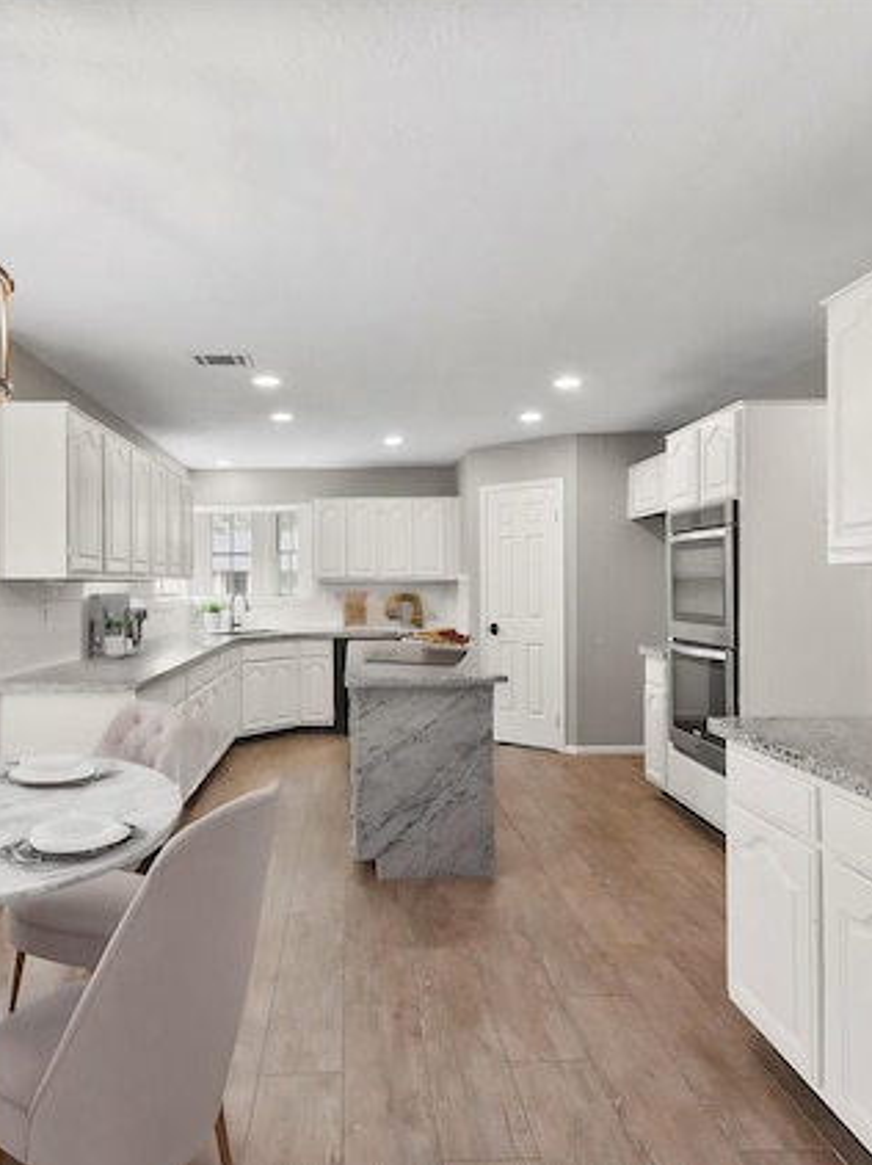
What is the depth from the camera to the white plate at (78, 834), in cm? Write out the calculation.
Edges: (25, 836), (133, 832)
True span parallel to the image plane ≈ 23.3 cm
Span in pixels = √((133 − 25)² + (836 − 832)²) = 108 px
Focal length ≈ 740 px
Distance = focal length × true span ÷ span in pixels = 740 × 23.3 ÷ 108 = 159.6 cm
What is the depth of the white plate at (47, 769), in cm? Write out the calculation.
Edges: (7, 774), (100, 768)
True span parallel to the image plane ≈ 26.9 cm
Span in pixels = √((100 − 7)² + (774 − 768)²) = 93 px
Distance = focal length × true span ÷ span in pixels = 740 × 26.9 ÷ 93 = 214.0 cm
